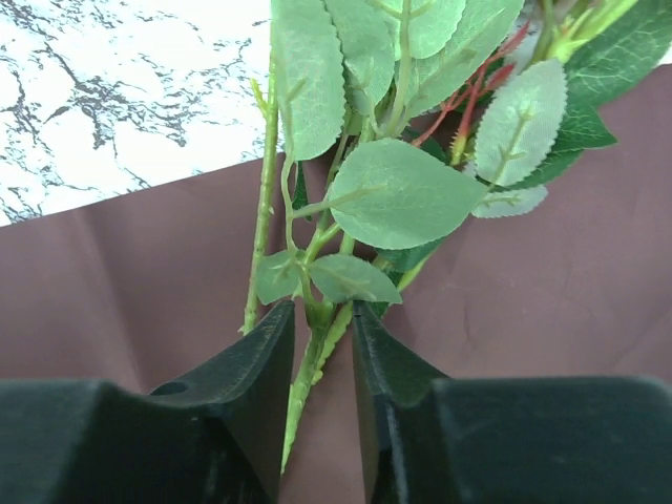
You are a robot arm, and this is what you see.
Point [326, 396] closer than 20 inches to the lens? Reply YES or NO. YES.
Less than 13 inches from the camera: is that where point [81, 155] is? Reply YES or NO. YES.
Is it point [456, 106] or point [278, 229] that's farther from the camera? Point [278, 229].
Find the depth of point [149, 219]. Approximately 7.5 inches.
